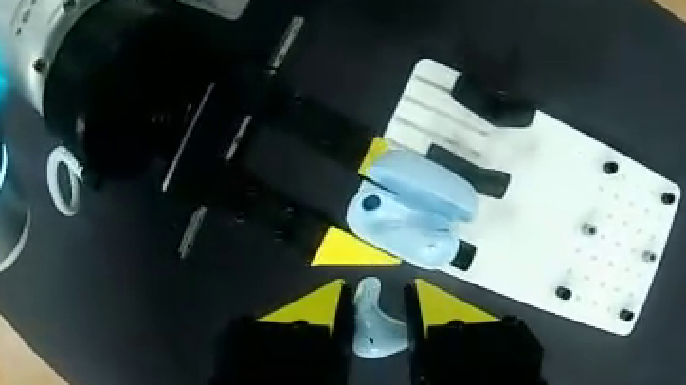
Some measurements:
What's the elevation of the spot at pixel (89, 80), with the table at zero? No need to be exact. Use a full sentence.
Relative to the table, the height of the spot at pixel (89, 80) is 23 cm.
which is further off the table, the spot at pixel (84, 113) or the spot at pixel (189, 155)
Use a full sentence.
The one that's higher is the spot at pixel (84, 113).
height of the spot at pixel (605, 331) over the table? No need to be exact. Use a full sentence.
Relative to the table, the height of the spot at pixel (605, 331) is 0 cm.
